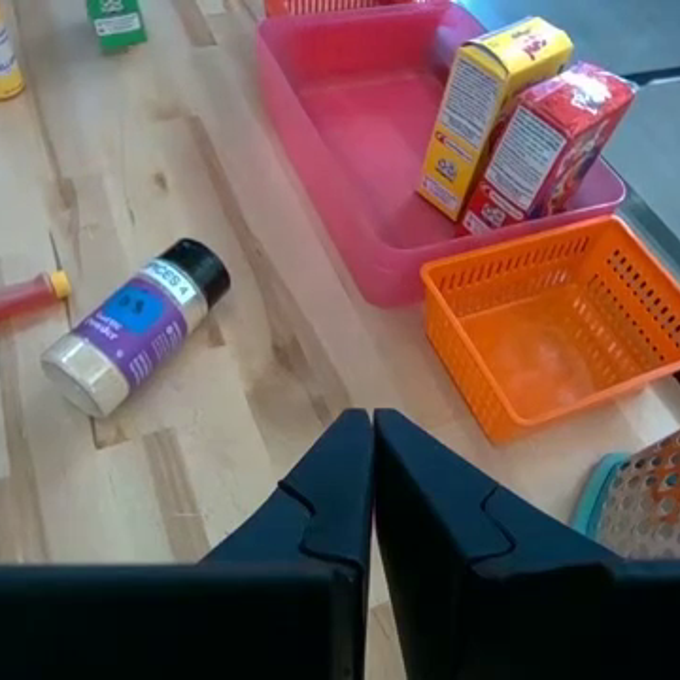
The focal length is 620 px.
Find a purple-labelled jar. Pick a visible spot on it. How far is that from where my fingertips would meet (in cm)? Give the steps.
Where the fingertips would meet: at (382, 442), depth ≈ 10.9 cm
Purple-labelled jar: at (99, 361), depth ≈ 31.7 cm
Ahead = object depth − fingertip depth = 31.7 − 10.9 = 20.8 cm
Right of the fingertips ≈ -12.7 cm
Down from the fingertips ≈ -0.6 cm
Distance = √(ahead² + right² + down²) = √(20.8² + (-12.7)² + (-0.6)²) = 24.4 cm
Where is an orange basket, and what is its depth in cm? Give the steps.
Location: (565, 322)
Opposite edges: (443, 362), (665, 270)
Size in the image = √((665 − 443)² + (362 − 270)²) = 240 px
Actual size ≈ 15.2 cm
Depth = focal length × actual size ÷ size in the image = 620 × 15.2 ÷ 240 = 39.3 cm
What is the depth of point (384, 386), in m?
0.379
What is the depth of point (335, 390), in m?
0.374
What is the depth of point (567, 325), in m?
0.420
